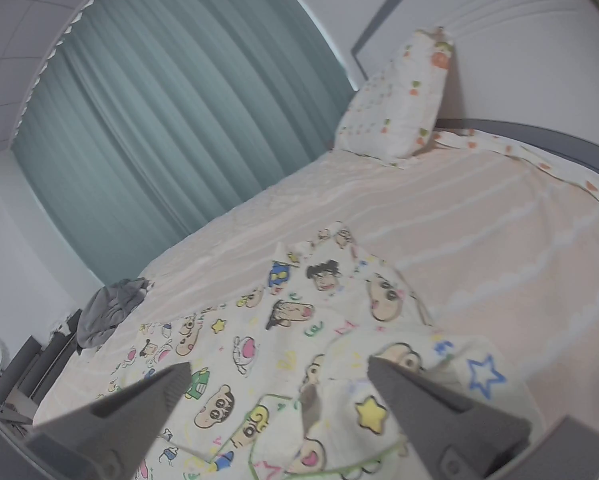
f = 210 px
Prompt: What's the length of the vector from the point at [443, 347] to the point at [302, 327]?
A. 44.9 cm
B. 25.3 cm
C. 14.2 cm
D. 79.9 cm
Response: C

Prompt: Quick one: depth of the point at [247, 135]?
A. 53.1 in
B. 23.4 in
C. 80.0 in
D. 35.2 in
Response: A

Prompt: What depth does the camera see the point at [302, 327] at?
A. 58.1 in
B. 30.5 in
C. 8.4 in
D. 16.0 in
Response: C

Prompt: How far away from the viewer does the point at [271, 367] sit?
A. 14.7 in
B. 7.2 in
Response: B

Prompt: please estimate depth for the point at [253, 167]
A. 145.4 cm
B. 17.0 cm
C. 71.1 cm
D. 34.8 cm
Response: A

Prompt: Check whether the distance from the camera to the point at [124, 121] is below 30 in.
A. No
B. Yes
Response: A

